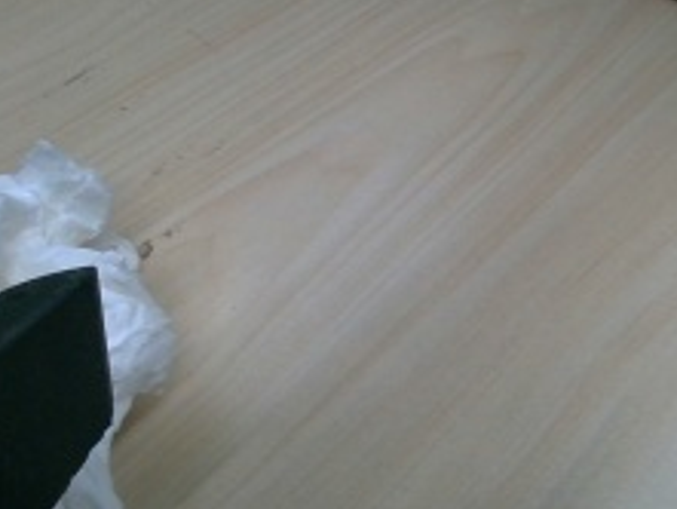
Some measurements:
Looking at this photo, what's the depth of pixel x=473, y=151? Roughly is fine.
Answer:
22 centimeters
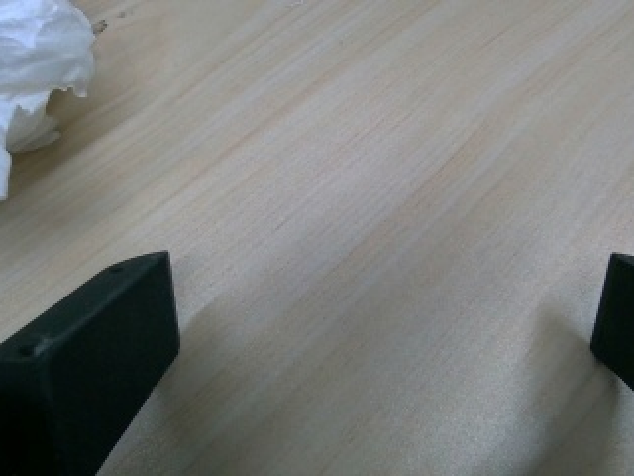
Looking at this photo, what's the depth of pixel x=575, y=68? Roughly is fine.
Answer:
13 centimeters
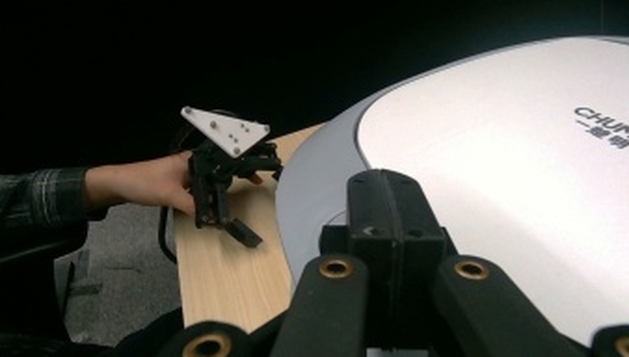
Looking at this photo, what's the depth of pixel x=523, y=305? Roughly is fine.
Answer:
6 centimeters
